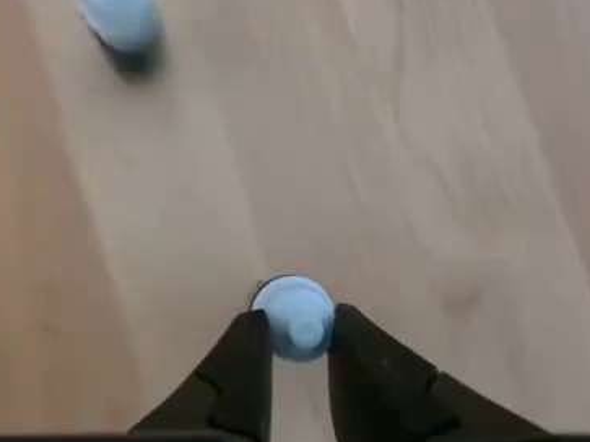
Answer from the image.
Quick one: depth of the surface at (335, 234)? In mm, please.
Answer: 160 mm
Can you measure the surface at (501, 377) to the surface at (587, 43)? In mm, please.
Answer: 109 mm
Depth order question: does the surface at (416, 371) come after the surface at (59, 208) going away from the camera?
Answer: No
